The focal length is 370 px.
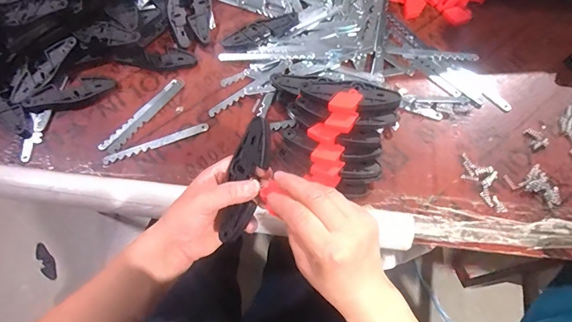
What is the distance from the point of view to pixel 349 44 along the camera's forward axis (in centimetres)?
57.7

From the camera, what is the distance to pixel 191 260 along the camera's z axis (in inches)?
15.12

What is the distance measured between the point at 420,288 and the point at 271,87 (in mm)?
844

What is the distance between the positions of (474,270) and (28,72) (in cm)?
115.6

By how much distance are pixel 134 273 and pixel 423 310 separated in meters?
0.99

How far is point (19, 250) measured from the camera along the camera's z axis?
1158 millimetres

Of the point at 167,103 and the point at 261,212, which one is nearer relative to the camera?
the point at 261,212

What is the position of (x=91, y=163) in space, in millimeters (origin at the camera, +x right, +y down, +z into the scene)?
(-269, 4, 516)

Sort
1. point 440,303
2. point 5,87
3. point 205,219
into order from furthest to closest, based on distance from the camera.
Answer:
point 440,303 > point 5,87 > point 205,219

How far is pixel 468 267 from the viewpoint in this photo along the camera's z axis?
1085 millimetres

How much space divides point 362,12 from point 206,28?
0.25m

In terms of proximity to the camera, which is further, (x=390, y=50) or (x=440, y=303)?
(x=440, y=303)

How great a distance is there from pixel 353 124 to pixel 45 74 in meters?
0.46

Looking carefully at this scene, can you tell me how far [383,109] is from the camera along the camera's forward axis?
1.518 feet

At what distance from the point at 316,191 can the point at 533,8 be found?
1.775 ft

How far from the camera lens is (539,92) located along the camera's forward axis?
1.811 ft

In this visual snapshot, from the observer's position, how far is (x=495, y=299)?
1037 millimetres

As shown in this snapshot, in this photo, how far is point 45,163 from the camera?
515mm

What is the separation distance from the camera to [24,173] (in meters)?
0.51

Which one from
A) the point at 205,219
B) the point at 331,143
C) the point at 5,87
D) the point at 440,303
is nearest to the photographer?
the point at 205,219

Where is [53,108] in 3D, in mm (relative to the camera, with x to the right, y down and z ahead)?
(-339, -77, 544)

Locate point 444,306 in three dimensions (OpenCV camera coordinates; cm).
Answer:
(47.6, 43.8, 112.1)
